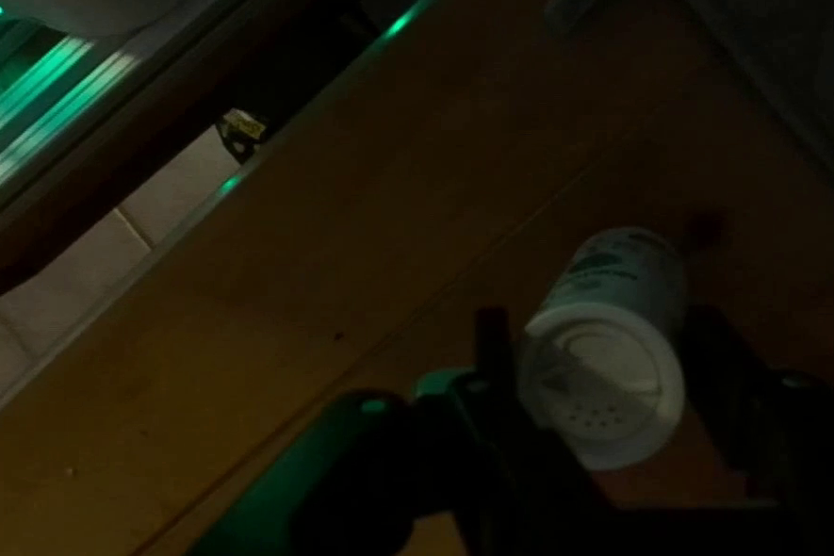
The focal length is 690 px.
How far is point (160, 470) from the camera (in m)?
0.272
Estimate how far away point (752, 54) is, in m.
0.226
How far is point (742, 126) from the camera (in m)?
0.234
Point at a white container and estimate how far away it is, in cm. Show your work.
Pixel: (598, 369)
Edge pixels: (525, 347), (673, 349)
Apparent span = √((673 − 525)² + (349 − 347)²) = 148 px
Physical span ≈ 3.3 cm
Depth = focal length × physical span / apparent span = 690 × 3.3 / 148 = 15.4 cm
